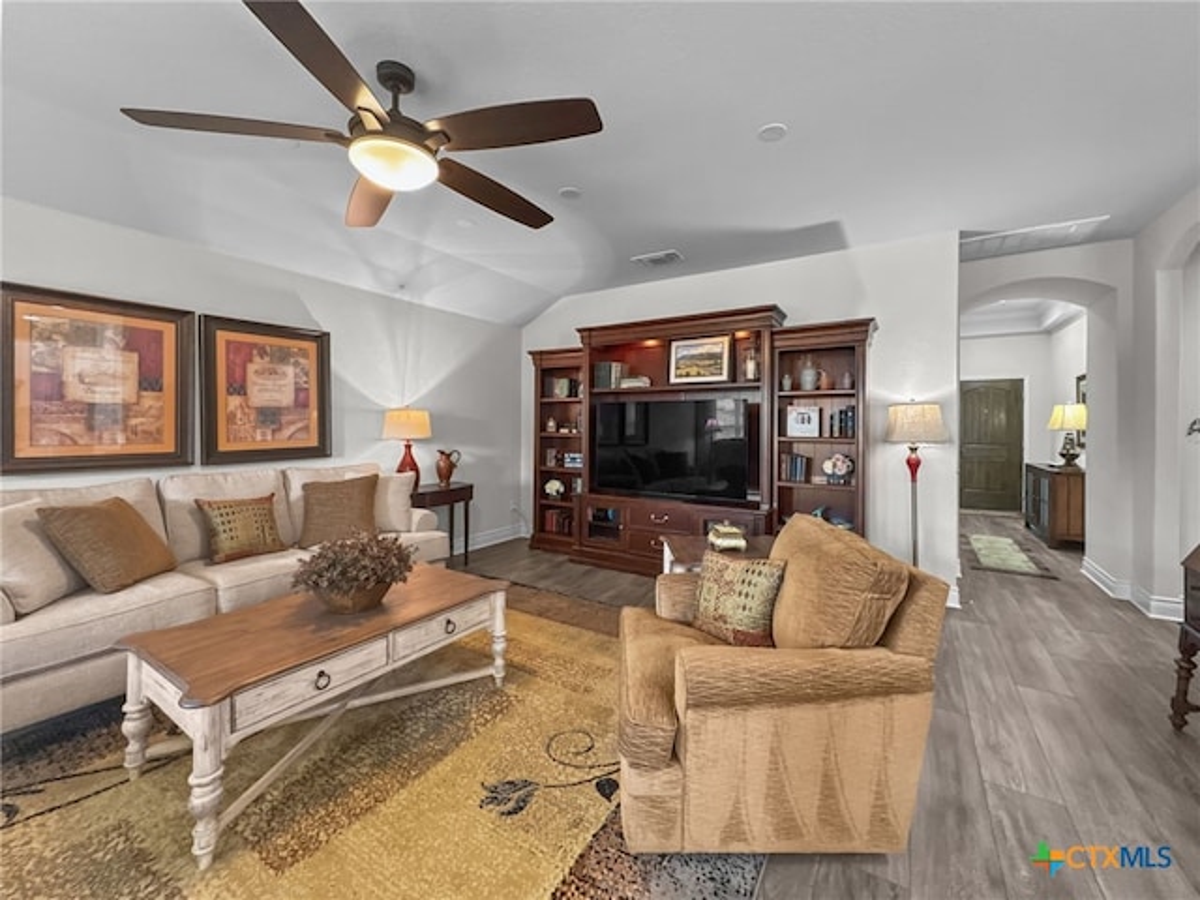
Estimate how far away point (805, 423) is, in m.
3.908
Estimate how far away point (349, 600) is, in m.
1.938
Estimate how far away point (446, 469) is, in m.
4.436
